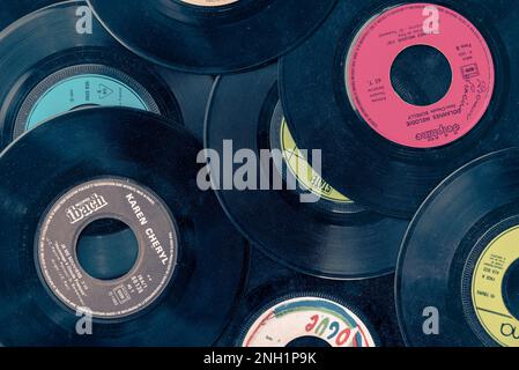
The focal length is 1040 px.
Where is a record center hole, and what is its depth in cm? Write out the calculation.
Pixel: (421, 75)
Edge pixels: (393, 63), (449, 88)
Apparent span = √((449 − 393)² + (88 − 63)²) = 61 px
Physical span ≈ 3.7 cm
Depth = focal length × physical span / apparent span = 1040 × 3.7 / 61 = 63.1 cm
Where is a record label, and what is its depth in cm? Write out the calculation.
Pixel: (81, 94)
Edge pixels: (22, 104), (140, 84)
Apparent span = √((140 − 22)² + (104 − 84)²) = 120 px
Physical span ≈ 7.6 cm
Depth = focal length × physical span / apparent span = 1040 × 7.6 / 120 = 65.9 cm
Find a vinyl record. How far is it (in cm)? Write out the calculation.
Pixel: (289, 190)
Edge pixels: (210, 100), (363, 275)
Apparent span = √((363 − 210)² + (275 − 100)²) = 232 px
Physical span ≈ 14.2 cm
Depth = focal length × physical span / apparent span = 1040 × 14.2 / 232 = 63.7 cm
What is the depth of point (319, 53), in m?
0.611
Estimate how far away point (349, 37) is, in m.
0.614
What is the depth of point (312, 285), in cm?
64.7
